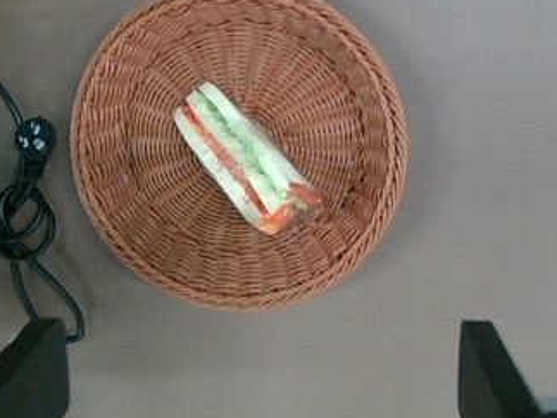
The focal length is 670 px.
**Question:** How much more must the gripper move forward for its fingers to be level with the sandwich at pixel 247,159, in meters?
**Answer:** 0.373 meters or so.

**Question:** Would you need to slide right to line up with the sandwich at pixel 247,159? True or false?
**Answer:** False

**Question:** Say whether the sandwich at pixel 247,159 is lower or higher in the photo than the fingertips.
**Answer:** The sandwich at pixel 247,159 is higher in the photo.

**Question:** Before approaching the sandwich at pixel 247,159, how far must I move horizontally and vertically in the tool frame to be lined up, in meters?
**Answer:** It's 0.043 meters to the left and 0.046 meters down in the gripper's frame.

